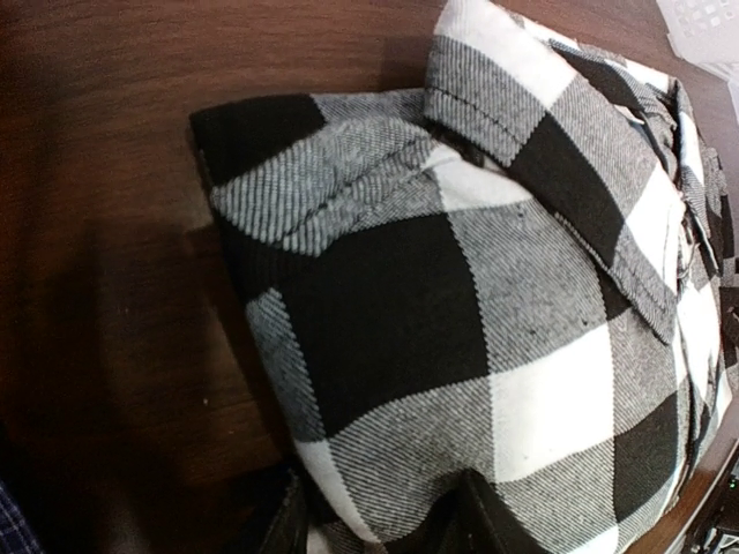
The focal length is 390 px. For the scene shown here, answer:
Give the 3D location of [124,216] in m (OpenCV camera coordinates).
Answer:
(-0.060, -0.017, 0.077)

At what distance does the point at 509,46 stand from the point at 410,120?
0.032 metres

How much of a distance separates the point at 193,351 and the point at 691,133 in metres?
0.213

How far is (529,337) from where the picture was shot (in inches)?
3.17

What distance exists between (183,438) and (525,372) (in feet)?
0.273

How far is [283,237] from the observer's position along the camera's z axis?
7.0 centimetres

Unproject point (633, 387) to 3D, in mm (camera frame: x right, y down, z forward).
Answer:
(73, 28, 93)

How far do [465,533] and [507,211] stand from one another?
7.4cm

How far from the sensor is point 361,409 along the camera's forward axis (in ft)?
0.236

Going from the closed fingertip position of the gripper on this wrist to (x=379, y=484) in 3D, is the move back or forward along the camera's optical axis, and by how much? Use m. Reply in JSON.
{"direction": "back", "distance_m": 0.020}

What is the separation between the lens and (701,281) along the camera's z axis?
0.396 ft

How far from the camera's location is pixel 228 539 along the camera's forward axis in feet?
0.285

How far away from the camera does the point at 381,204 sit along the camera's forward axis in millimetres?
74

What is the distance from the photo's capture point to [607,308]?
0.290 feet

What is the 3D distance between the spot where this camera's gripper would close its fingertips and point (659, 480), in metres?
0.096

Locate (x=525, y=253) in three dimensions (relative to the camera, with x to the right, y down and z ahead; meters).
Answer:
(0.033, -0.008, 0.082)

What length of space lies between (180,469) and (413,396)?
0.206 feet

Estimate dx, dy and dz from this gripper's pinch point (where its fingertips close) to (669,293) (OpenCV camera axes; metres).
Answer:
(0.088, -0.051, 0.004)

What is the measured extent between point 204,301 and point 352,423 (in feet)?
0.148

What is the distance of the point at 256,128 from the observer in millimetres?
71

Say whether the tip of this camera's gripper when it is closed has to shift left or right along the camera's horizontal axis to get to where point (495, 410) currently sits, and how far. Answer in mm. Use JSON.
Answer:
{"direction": "right", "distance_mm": 24}

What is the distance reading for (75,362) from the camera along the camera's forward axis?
72mm
